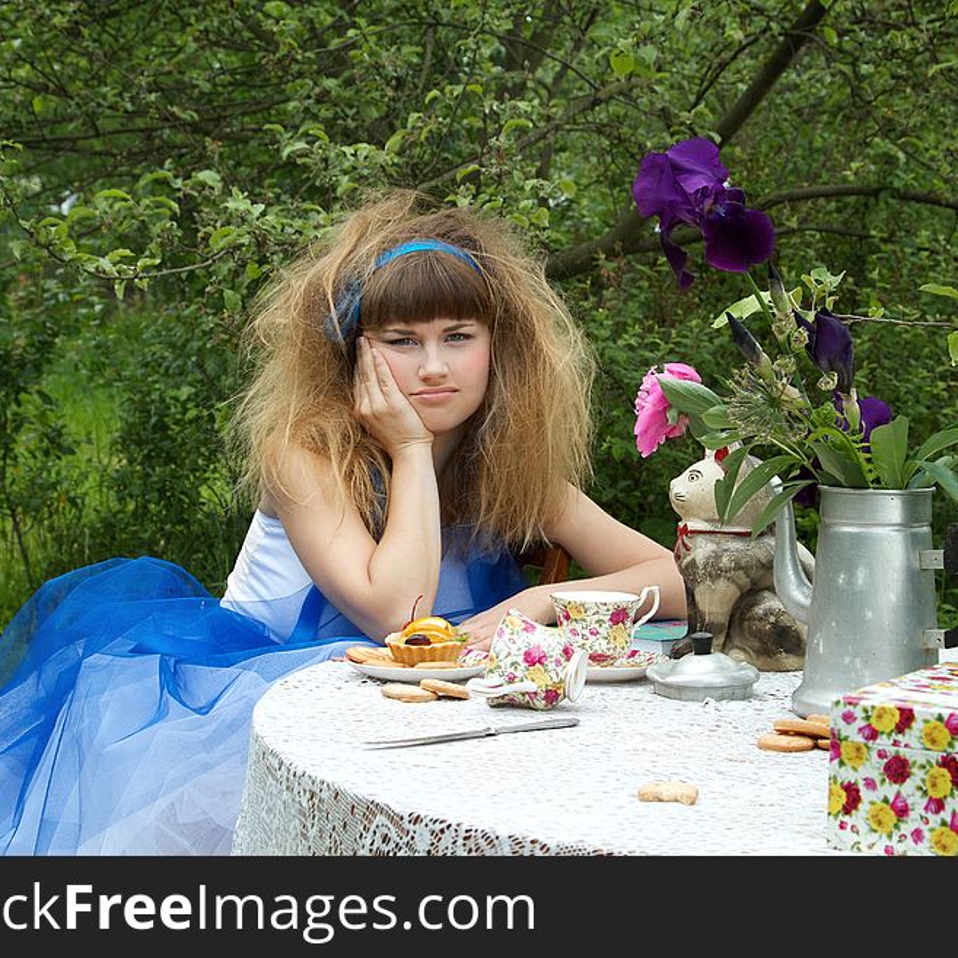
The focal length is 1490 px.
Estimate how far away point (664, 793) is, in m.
1.428
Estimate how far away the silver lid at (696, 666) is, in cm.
188.3
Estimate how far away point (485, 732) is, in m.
1.666
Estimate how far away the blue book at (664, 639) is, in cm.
234.6
